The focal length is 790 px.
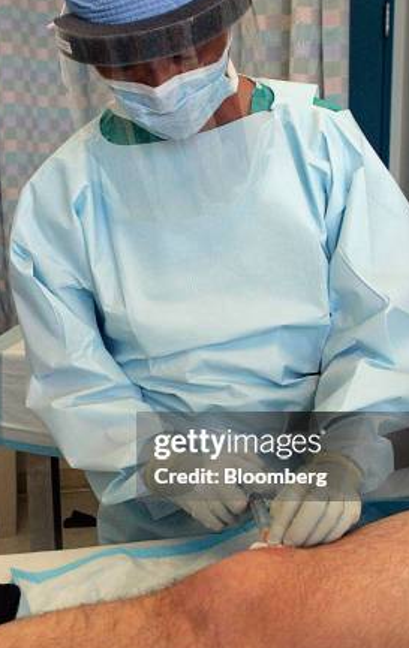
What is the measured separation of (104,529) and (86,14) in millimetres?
795

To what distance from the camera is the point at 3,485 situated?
2.57 meters

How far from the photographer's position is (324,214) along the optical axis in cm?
113

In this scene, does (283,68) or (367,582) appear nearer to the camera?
(367,582)

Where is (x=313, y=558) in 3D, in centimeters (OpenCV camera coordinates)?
(13, 28, 94)

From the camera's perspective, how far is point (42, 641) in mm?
888

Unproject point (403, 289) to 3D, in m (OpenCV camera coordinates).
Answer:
(0.27, -0.05, 1.08)

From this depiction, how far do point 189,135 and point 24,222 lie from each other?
278 millimetres

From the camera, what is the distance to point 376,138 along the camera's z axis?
9.00 ft

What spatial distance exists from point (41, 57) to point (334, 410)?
1.96m

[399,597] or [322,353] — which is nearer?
[399,597]

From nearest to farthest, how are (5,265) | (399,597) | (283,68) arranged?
(399,597)
(283,68)
(5,265)

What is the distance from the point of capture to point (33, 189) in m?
1.17

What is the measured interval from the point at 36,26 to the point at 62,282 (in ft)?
5.62

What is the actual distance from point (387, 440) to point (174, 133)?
510mm

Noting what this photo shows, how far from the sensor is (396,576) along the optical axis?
91 centimetres

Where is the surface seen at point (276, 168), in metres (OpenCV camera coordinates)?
(0.10, -0.22, 1.10)

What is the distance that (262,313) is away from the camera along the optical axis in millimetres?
1093

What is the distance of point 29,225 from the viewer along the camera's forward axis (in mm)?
1161

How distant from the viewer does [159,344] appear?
1.11 m

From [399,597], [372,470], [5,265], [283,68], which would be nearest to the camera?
[399,597]

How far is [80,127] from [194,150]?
0.26 m

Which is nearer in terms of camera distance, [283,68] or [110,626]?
[110,626]
